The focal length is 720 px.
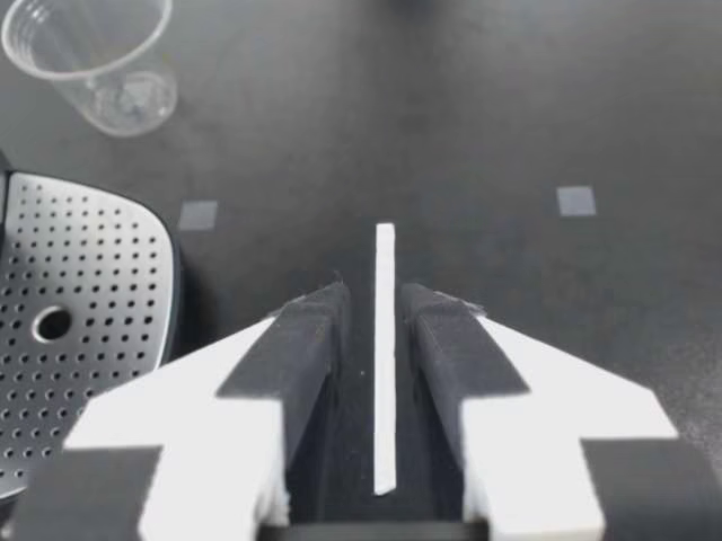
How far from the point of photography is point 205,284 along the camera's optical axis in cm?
38.3

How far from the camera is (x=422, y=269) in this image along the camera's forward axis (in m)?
0.38

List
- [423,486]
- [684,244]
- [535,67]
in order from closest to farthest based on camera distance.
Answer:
[423,486] < [684,244] < [535,67]

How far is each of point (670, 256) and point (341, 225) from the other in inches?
6.86

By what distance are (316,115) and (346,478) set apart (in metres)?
0.22

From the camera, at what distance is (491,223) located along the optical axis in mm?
390

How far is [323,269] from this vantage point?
0.38 m

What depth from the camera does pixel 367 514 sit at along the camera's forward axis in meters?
0.32

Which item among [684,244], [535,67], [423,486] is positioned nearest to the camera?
[423,486]

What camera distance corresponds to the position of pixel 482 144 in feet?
1.36

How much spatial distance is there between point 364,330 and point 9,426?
0.17m

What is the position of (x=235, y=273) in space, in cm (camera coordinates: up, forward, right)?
(-0.3, 38.5, -7.9)

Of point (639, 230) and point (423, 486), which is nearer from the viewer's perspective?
point (423, 486)

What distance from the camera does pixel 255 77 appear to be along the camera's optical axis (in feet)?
1.48

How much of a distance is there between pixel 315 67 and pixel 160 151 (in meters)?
0.11

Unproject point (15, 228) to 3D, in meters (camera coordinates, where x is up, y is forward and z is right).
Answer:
(0.020, 0.373, -0.191)

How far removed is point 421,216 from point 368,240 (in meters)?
0.03

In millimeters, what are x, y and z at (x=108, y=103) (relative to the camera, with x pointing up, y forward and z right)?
(91, 399, -152)

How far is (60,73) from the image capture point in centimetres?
37.1

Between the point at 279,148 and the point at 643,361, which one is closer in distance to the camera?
the point at 643,361

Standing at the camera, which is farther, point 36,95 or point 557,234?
point 36,95

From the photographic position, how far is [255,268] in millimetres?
385

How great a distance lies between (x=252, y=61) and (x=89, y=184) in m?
0.13
